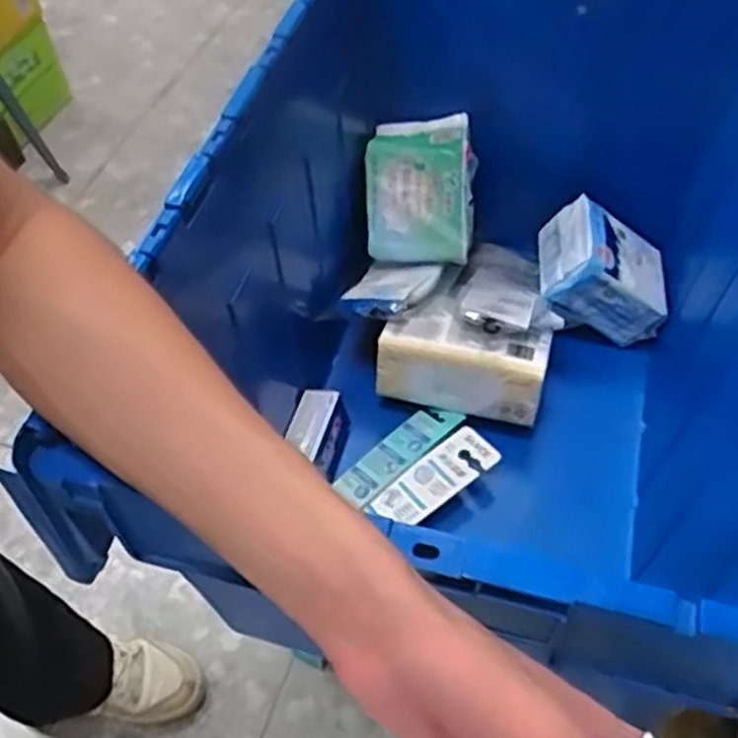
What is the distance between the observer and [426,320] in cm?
73.9

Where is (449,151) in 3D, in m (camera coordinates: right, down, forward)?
(0.079, -0.213, 0.762)

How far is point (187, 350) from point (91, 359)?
41 millimetres

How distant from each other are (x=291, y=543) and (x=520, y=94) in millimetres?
627

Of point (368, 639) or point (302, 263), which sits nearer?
point (368, 639)

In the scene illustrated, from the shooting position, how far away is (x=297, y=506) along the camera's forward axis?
321 mm

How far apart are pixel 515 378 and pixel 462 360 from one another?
5.1cm

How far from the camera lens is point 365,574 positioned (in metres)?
0.304

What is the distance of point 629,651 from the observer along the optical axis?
1.275 feet

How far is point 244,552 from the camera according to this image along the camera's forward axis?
1.071 feet

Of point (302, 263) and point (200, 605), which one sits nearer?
point (302, 263)

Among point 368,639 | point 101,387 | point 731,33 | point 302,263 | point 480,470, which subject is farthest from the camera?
point 302,263

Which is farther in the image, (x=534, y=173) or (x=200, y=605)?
(x=200, y=605)

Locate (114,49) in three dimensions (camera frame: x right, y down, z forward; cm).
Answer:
(-61.5, -77.2, 188.5)

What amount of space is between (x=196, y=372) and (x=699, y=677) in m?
0.282

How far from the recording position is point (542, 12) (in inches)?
28.67

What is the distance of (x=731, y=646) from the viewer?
0.337m

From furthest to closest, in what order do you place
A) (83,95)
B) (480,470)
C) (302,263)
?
1. (83,95)
2. (302,263)
3. (480,470)

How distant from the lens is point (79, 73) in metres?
1.801

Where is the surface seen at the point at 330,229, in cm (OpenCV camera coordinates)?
(-3.9, -14.0, 78.1)

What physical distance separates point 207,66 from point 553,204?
1254 millimetres

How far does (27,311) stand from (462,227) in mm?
513

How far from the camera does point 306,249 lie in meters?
0.788
